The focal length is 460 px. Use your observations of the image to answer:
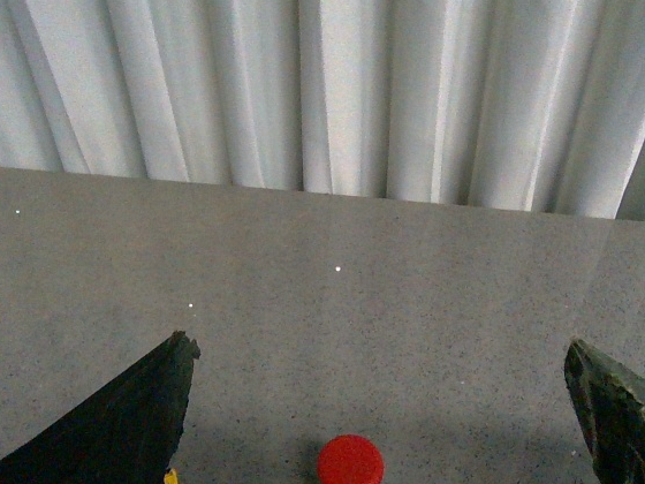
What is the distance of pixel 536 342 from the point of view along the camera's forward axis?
43.1 cm

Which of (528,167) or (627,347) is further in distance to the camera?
(528,167)

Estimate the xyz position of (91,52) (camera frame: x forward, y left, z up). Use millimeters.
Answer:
(667, 330, 271)

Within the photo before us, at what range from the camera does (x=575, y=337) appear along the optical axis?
1.432 ft

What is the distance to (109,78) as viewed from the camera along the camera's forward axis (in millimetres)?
692

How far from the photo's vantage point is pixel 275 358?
1.381ft

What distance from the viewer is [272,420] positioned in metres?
0.363

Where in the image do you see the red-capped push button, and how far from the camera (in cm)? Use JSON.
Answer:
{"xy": [350, 468], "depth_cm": 25.2}

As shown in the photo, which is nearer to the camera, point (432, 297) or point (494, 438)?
point (494, 438)

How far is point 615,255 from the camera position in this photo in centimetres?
56.2

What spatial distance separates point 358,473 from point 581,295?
14.40 inches

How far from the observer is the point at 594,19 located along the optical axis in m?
0.538

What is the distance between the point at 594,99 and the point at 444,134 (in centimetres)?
19.1

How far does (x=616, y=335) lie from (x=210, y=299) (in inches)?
16.36

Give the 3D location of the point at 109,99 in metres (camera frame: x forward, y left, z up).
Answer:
(0.709, 0.323, 0.216)

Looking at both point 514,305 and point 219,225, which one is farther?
point 219,225

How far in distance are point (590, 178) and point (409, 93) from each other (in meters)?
0.273

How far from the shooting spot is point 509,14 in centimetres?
53.8
